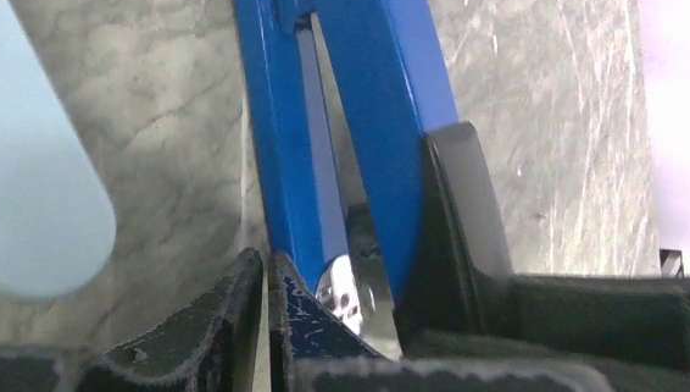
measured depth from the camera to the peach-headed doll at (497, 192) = Can't see any peach-headed doll.
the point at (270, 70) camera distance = 0.143 m.
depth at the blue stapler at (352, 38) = 0.128 m.
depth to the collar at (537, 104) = Not in the image.
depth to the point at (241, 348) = 0.111 m.
